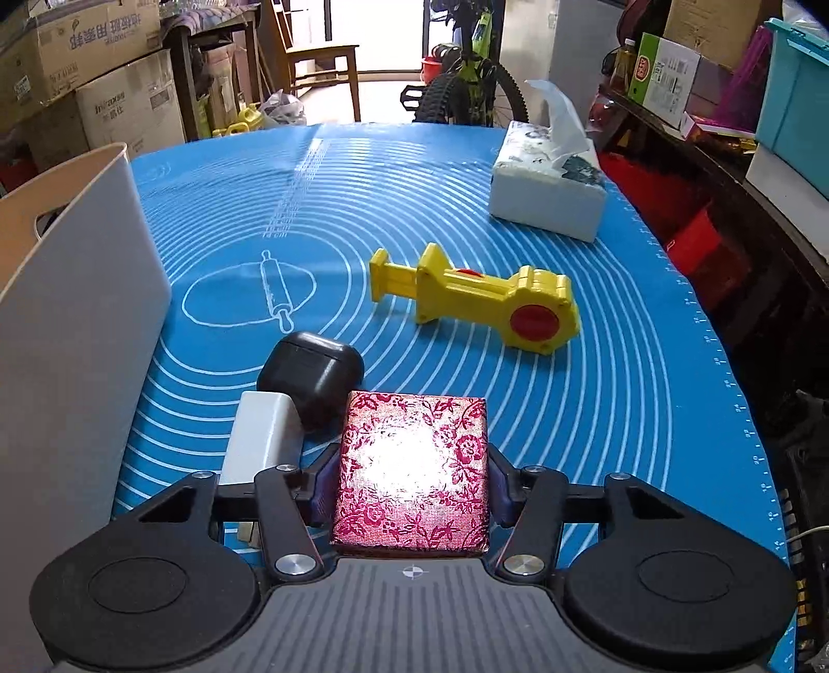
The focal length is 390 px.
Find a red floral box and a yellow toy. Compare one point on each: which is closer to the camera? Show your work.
Red floral box: pixel (412, 472), depth ≈ 11.1 cm
Yellow toy: pixel (477, 297), depth ≈ 19.1 cm
Compare the depths: 11.1 < 19.1
Closer: red floral box
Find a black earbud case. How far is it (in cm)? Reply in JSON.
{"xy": [310, 375], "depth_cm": 16.8}
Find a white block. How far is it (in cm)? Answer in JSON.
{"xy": [265, 438], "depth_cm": 13.6}
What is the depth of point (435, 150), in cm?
37.4
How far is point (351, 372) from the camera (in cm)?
17.6
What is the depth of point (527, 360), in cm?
20.4
